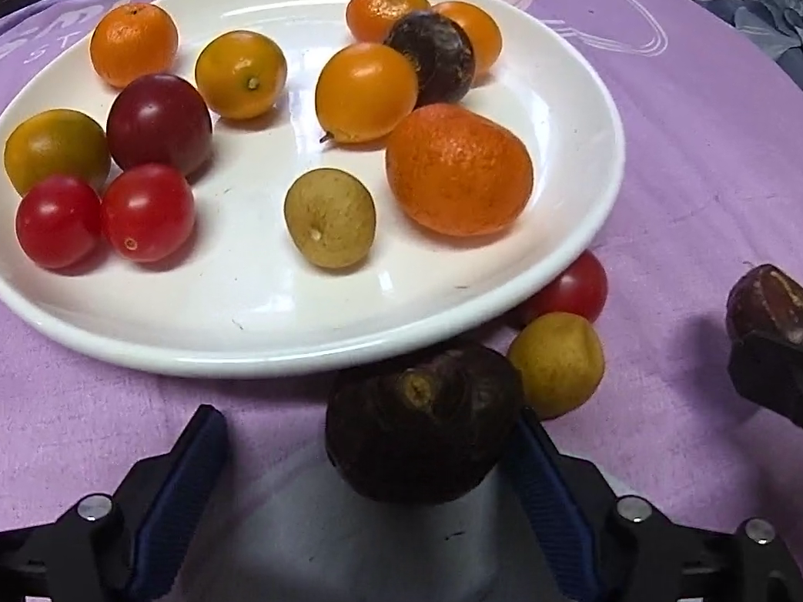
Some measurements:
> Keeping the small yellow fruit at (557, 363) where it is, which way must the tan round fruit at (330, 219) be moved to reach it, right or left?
right
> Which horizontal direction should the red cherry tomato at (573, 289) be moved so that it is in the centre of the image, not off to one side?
left
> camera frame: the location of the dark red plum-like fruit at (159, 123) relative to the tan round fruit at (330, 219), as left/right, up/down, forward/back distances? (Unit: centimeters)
left: 5.8 cm, up: 3.6 cm, forward: 1.5 cm
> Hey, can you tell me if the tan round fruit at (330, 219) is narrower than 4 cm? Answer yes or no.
yes
